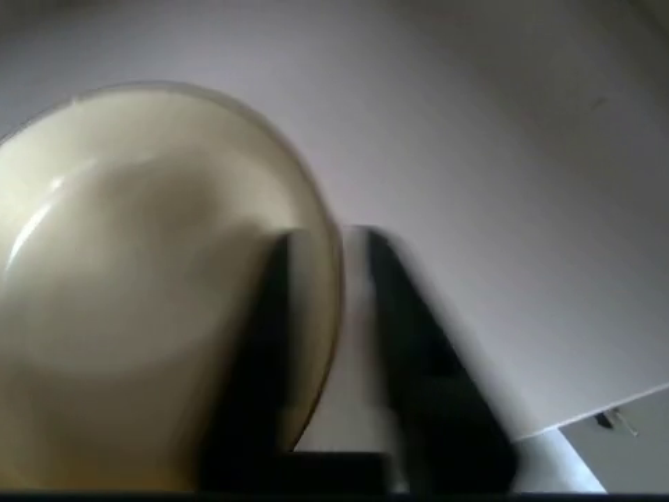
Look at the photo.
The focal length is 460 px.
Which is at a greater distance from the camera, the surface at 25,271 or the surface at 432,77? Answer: the surface at 432,77
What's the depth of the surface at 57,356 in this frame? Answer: 16.0 cm
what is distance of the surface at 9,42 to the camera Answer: 25.6 cm
